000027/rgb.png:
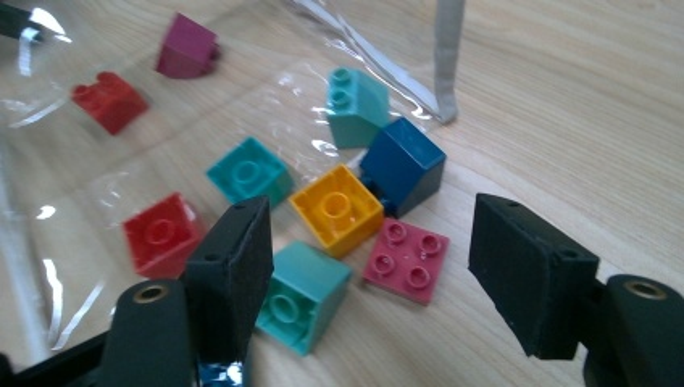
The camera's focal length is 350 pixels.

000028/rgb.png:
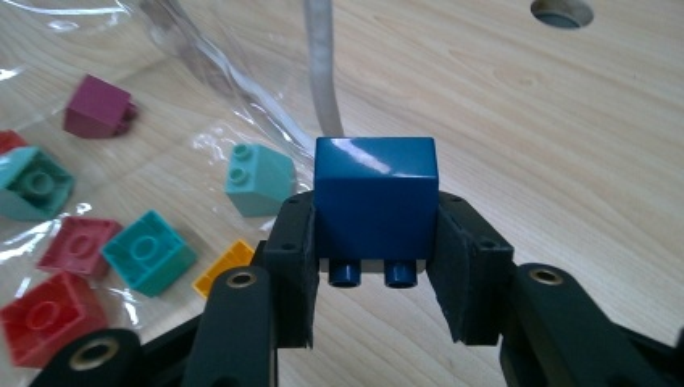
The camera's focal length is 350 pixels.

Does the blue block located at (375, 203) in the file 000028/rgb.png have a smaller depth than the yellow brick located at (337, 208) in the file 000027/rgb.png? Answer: Yes
